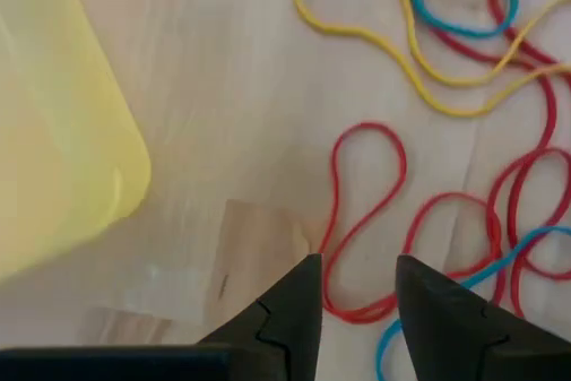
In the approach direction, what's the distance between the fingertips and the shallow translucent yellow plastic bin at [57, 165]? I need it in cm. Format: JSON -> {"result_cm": 2.4}
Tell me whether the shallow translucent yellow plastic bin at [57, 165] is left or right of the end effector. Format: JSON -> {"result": "left"}
